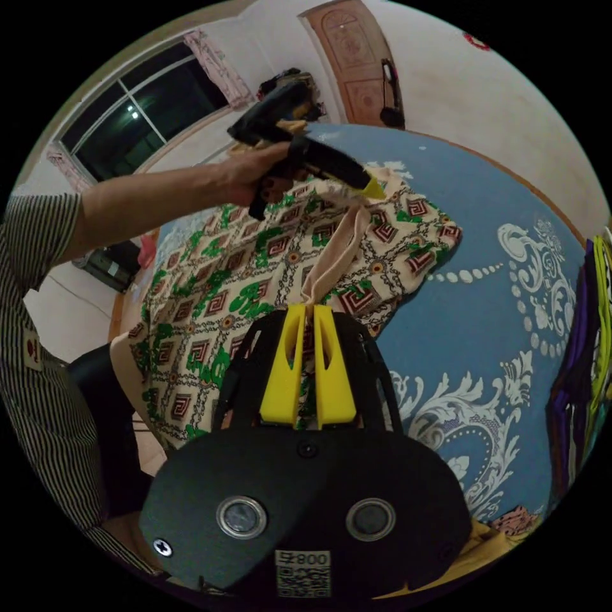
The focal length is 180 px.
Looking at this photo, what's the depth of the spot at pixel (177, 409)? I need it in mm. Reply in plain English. Its depth is about 240 mm.
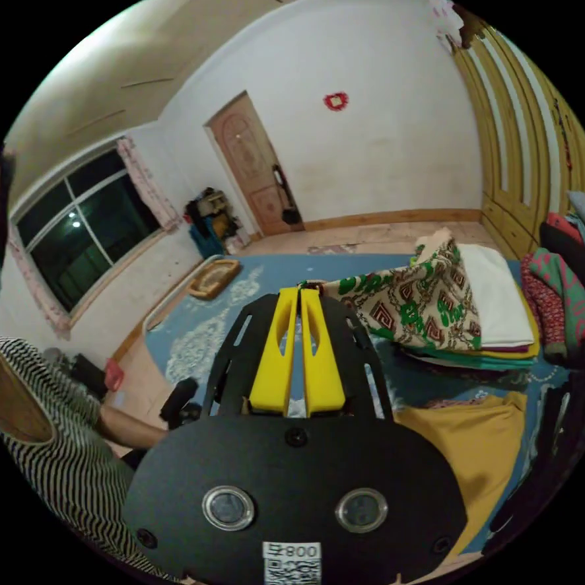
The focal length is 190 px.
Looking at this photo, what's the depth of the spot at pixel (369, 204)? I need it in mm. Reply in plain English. Its depth is about 2426 mm.
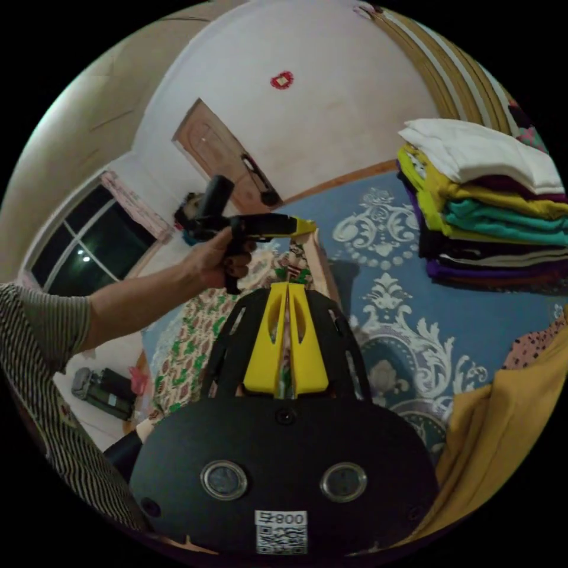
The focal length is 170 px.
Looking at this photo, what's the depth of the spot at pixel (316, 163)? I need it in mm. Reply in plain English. Its depth is about 2061 mm.
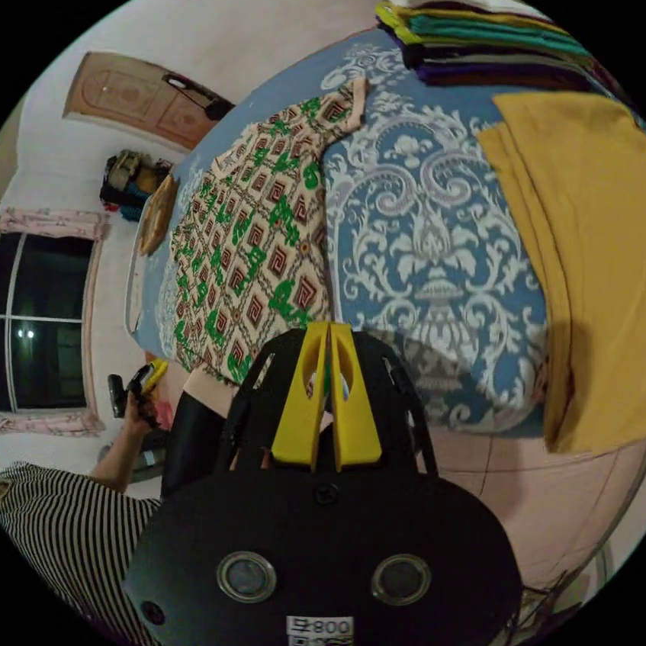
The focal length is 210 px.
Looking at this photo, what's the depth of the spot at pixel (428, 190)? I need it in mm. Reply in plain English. Its depth is about 229 mm.
